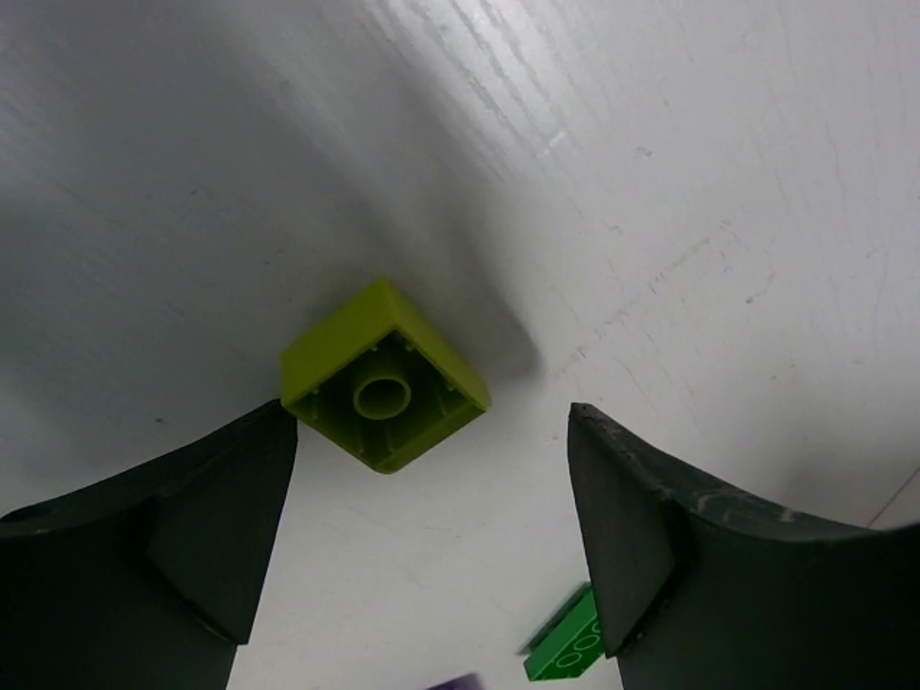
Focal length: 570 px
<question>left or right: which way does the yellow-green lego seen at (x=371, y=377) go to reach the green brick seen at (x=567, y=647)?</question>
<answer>Right</answer>
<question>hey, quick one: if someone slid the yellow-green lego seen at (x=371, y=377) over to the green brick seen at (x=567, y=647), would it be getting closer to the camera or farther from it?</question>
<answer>Farther</answer>
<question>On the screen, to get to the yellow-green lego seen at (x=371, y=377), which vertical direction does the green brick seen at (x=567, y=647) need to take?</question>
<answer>Up</answer>
